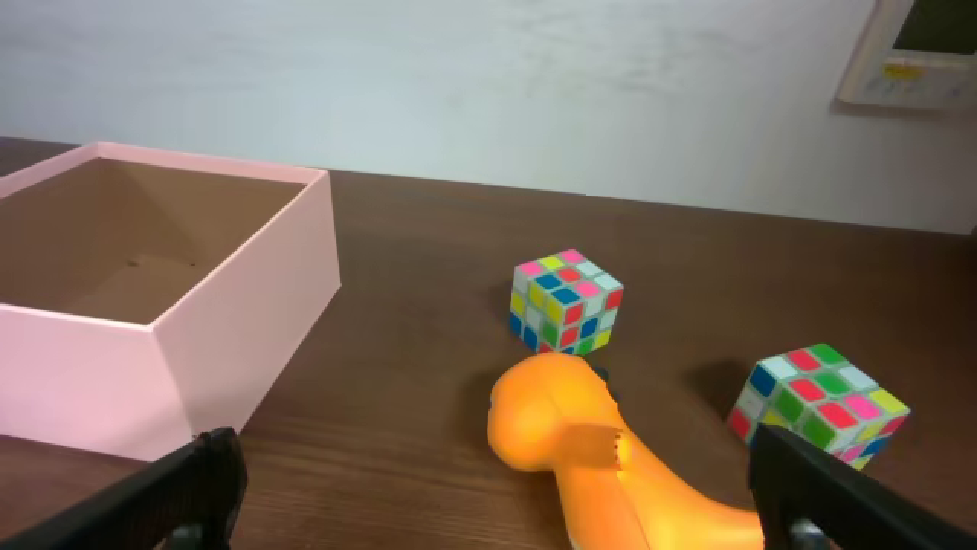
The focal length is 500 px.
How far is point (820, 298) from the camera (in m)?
0.457
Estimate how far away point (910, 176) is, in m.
0.572
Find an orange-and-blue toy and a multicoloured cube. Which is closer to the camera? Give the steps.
Orange-and-blue toy: pixel (561, 433), depth ≈ 24.0 cm
Multicoloured cube: pixel (809, 394), depth ≈ 26.9 cm
Compare the depths: 24.0 < 26.9
Closer to the camera: orange-and-blue toy
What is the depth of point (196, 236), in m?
0.407
